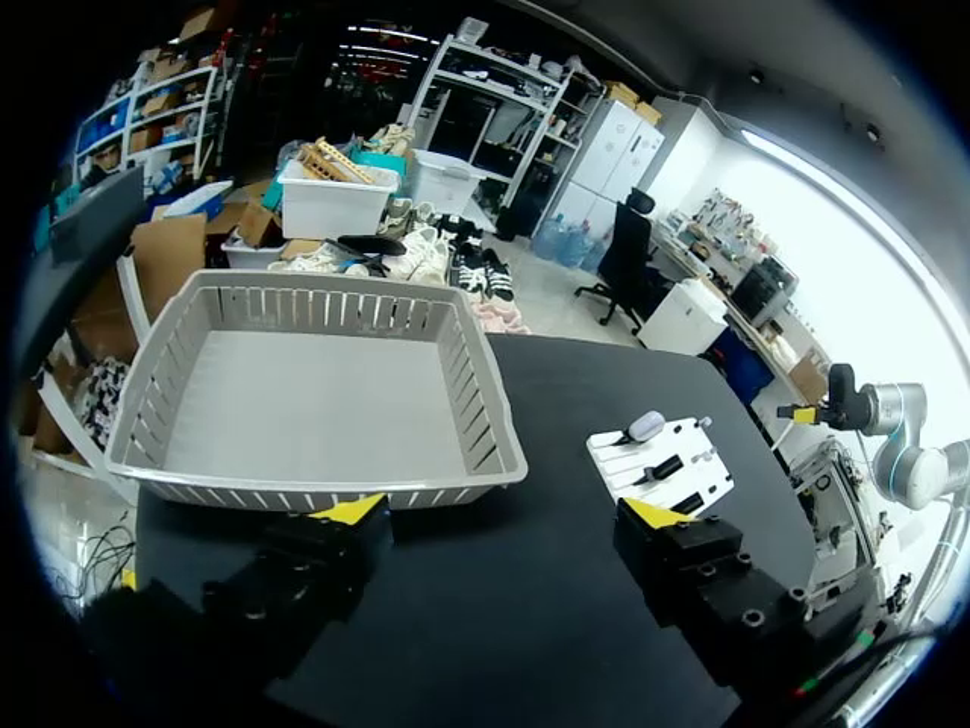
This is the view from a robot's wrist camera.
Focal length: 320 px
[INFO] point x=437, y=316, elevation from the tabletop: 4.0 cm.
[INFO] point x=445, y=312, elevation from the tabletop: 4.7 cm.
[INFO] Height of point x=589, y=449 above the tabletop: 0.0 cm.
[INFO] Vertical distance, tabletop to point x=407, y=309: 4.6 cm.
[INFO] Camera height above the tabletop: 26.9 cm.
